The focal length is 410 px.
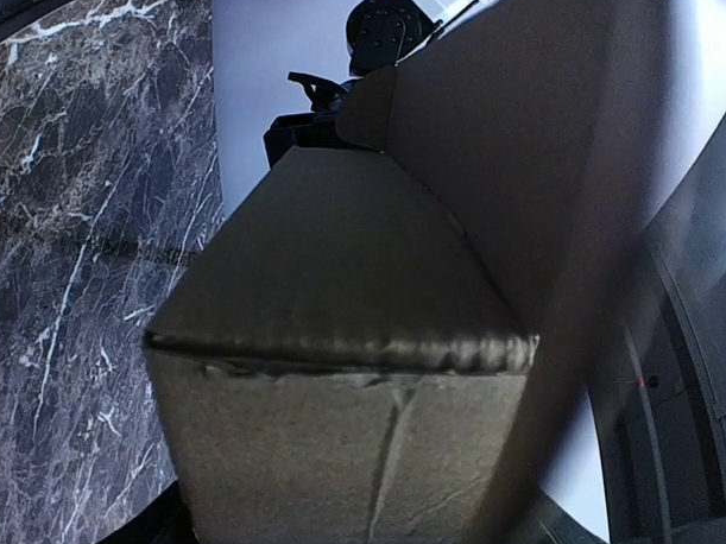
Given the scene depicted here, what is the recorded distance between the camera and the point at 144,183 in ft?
1.324

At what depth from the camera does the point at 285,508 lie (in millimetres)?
53

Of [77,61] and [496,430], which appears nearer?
[496,430]

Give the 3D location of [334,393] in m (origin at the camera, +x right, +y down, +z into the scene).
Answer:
(-0.003, 0.014, 0.044)

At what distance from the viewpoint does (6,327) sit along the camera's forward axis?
0.674ft

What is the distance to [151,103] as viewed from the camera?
0.375 m

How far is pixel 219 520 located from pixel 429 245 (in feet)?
0.193

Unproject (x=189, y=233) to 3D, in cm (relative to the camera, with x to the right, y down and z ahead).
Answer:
(-26.8, -6.0, 59.1)

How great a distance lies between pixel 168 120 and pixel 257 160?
0.895 ft

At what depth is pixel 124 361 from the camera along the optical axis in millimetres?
408

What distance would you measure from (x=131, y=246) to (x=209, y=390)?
42.8 centimetres

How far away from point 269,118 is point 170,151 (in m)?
0.221

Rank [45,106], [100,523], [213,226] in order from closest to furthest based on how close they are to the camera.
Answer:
[45,106], [100,523], [213,226]

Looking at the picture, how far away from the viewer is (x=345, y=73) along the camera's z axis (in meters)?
0.586

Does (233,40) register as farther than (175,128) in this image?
Yes

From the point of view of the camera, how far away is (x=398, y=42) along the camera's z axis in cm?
28.0

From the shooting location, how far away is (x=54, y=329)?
0.875 feet

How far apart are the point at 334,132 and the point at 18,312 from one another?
25.8cm

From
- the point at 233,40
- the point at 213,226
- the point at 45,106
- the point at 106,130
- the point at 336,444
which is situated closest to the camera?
the point at 336,444

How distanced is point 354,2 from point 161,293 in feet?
1.612

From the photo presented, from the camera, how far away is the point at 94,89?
26.5cm

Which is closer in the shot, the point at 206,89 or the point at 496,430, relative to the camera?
the point at 496,430

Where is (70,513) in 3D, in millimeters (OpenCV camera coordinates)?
(-283, 236, 276)
